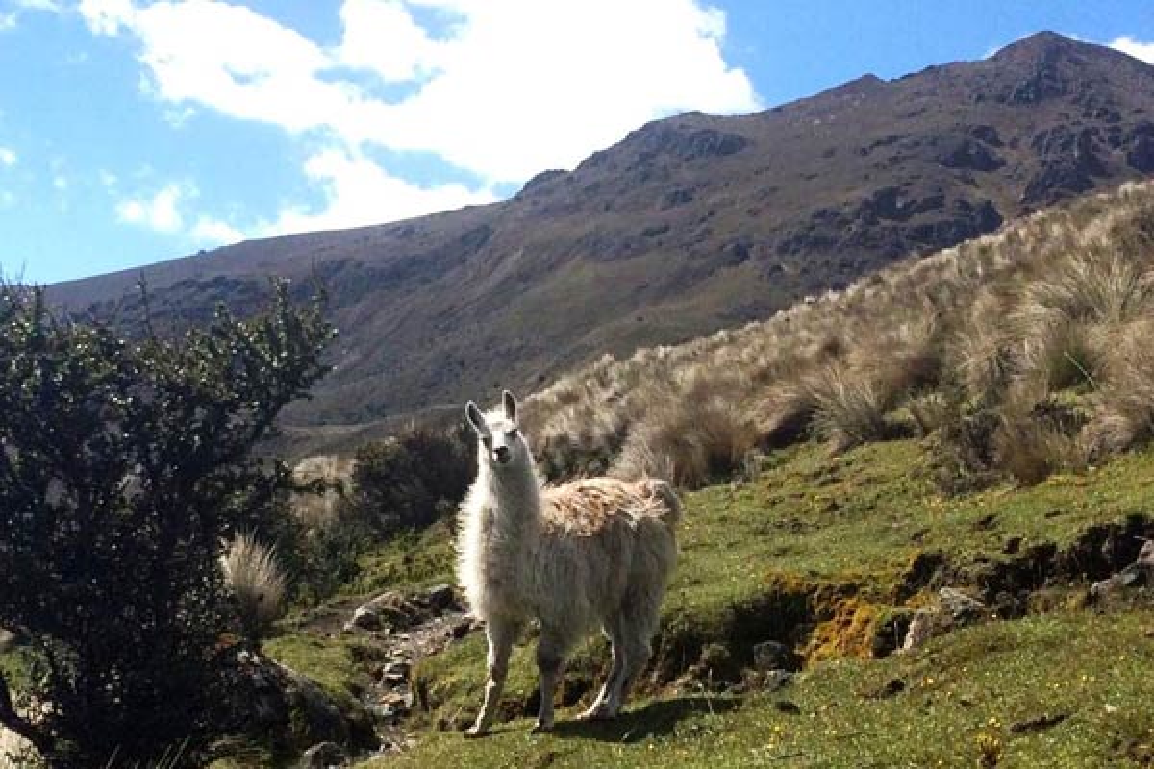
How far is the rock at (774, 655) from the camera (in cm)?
1002.3
